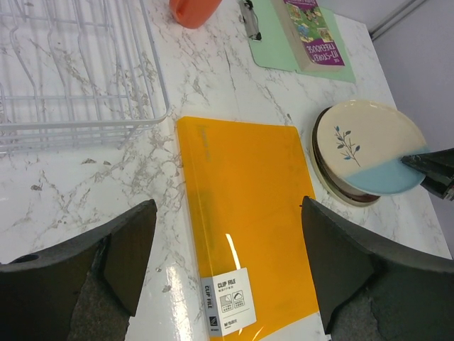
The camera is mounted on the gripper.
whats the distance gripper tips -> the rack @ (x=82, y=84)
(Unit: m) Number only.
0.320
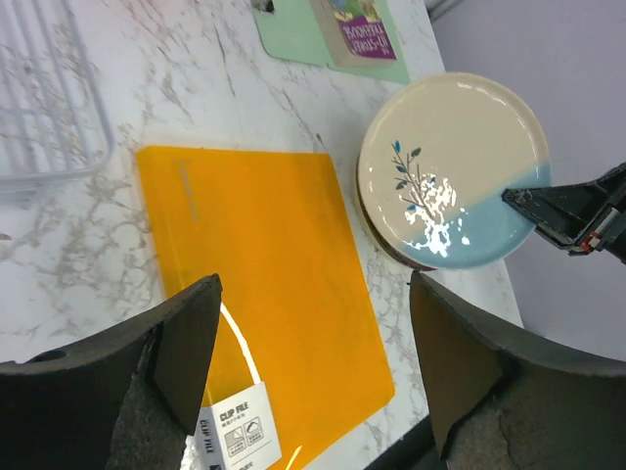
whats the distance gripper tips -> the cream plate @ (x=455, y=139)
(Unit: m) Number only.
0.338
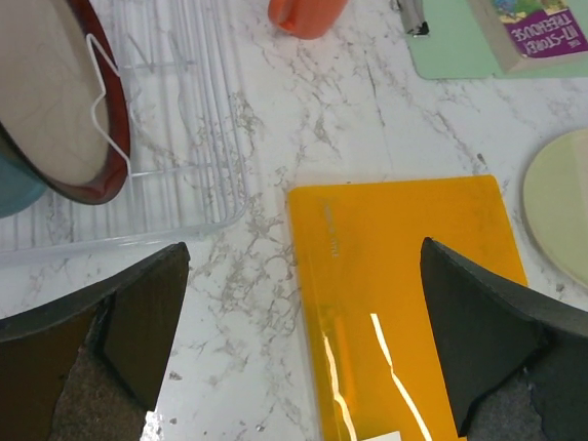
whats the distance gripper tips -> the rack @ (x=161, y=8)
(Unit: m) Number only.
0.394
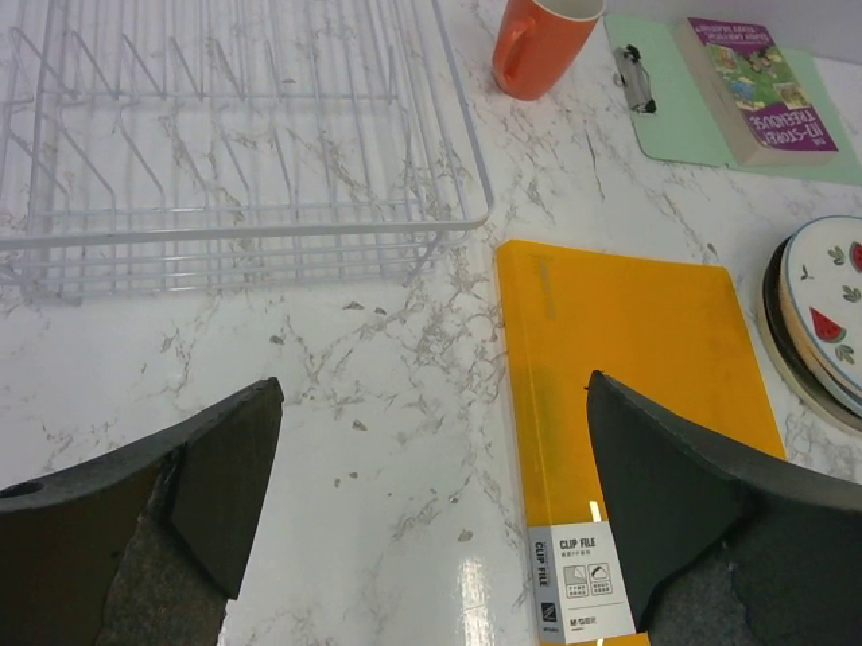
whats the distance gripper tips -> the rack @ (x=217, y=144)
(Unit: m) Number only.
0.371
